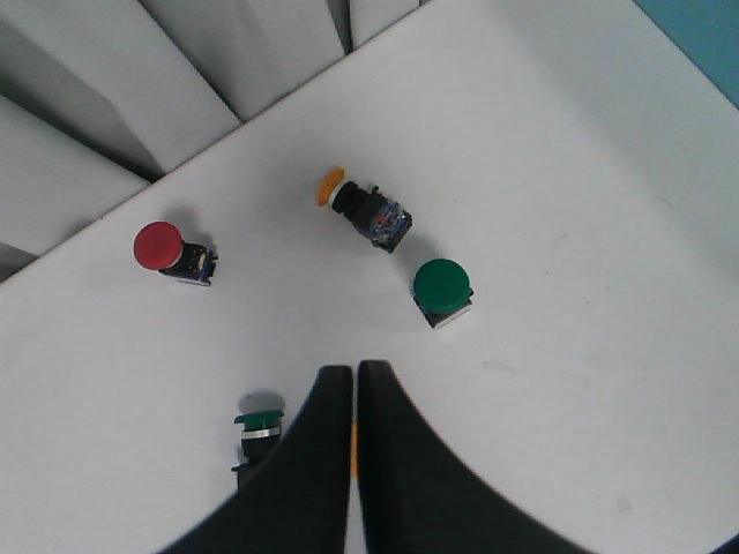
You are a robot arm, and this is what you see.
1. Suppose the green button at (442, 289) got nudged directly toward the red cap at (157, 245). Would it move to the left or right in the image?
Left.
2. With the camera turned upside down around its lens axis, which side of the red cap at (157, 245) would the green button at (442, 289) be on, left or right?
Left.
